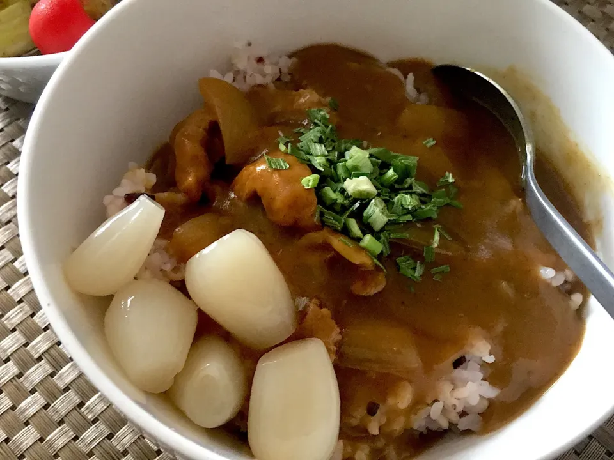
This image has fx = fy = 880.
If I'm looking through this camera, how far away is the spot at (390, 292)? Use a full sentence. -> The spot at (390, 292) is at a depth of 212 millimeters.
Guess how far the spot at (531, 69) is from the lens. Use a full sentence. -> The distance between the camera and the spot at (531, 69) comes out to 232 millimeters.
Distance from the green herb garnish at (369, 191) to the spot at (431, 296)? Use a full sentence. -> The distance from the spot at (431, 296) to the green herb garnish at (369, 191) is 29 millimeters.
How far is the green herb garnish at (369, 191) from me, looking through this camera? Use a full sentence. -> From where the picture was taken, the green herb garnish at (369, 191) is about 211 millimeters away.
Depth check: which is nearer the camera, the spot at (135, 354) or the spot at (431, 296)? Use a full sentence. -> In the comparison between the spot at (135, 354) and the spot at (431, 296), the closer to the camera is the spot at (135, 354).
